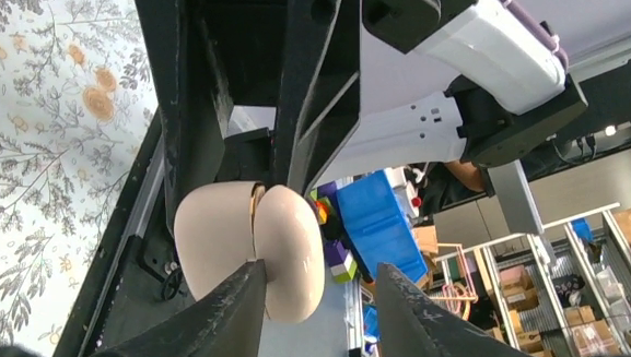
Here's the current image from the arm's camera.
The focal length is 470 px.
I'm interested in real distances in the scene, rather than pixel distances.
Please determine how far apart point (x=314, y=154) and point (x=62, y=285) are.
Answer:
12.1 inches
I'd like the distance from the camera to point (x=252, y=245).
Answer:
5.7 inches
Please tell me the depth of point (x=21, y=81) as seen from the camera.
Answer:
17.2 inches
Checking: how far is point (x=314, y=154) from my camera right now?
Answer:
7.6 inches
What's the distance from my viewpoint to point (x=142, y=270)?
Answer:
18.8 inches
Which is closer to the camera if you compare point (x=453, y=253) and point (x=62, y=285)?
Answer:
Point (x=62, y=285)
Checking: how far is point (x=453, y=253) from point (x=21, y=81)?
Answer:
166.9 inches
